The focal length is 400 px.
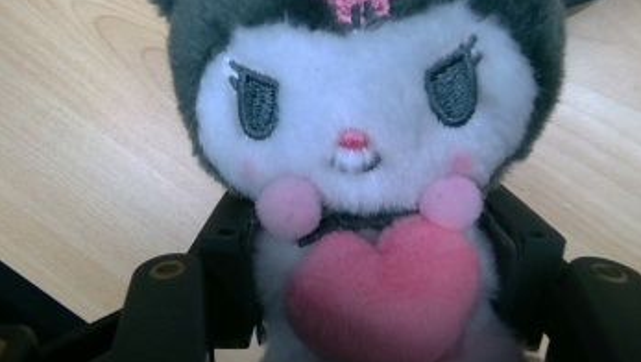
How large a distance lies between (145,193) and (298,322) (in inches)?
6.58

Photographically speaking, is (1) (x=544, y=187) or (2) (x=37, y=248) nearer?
(1) (x=544, y=187)

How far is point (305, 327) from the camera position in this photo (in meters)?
0.067

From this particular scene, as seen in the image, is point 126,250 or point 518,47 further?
point 126,250

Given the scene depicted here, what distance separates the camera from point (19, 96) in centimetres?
21.3

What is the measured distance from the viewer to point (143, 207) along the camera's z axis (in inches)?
8.28

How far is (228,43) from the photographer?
0.207 ft

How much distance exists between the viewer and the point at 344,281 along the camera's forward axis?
0.217ft

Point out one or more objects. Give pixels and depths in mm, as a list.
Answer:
- small plush doll (364, 170): 67 mm

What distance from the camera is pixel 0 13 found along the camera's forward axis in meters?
0.211

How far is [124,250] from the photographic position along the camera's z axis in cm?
21.3

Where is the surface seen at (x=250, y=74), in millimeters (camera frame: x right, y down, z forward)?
(-11, -17, 64)

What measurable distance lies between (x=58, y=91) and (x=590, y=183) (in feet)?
0.890

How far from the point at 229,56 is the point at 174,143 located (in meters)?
0.155

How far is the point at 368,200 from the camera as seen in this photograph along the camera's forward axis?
0.070 m

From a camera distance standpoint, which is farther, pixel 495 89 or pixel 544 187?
pixel 544 187

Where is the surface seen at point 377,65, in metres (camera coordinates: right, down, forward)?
(0.009, -0.017, 0.060)

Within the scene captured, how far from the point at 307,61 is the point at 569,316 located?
0.189 ft
